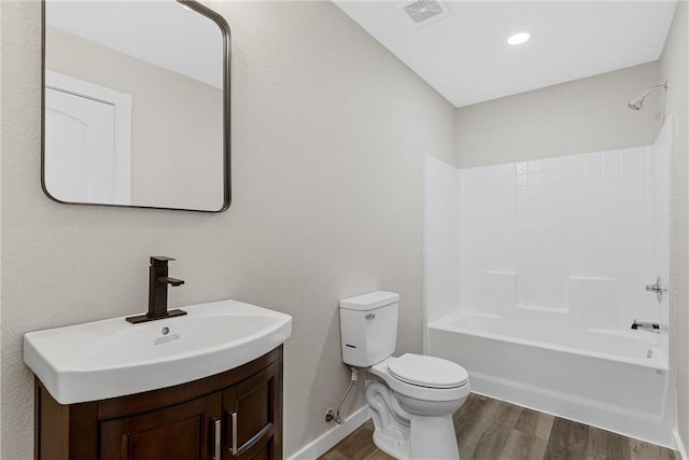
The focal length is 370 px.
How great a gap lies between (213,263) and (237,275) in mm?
127

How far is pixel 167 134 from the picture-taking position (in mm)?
1344

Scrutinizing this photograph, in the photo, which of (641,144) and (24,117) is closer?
(24,117)

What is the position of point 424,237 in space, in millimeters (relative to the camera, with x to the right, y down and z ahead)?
(661, 62, 3020)

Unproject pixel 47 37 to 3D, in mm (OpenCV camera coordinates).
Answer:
(-861, -559, 1063)

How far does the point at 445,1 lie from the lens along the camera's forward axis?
2.02 metres

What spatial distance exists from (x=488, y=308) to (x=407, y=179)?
153 cm

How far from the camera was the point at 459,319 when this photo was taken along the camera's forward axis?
10.6 feet

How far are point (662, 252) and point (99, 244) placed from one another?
324cm

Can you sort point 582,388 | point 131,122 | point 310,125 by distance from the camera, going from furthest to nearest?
point 582,388 > point 310,125 > point 131,122

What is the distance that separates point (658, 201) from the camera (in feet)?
8.49

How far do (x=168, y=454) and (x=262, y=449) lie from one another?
1.09 feet

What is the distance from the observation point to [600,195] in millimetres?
2938

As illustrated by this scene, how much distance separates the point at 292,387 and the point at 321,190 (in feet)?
3.37

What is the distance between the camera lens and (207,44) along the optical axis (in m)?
1.46

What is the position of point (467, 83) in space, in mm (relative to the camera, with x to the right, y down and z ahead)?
(1043, -1238, 3100)

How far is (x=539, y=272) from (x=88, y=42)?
3.35 metres

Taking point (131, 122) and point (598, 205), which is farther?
point (598, 205)

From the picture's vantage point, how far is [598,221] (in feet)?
9.64

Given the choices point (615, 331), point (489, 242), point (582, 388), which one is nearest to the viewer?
point (582, 388)

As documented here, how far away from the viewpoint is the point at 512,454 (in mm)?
2039

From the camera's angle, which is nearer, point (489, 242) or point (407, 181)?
point (407, 181)

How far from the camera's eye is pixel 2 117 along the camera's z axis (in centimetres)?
98
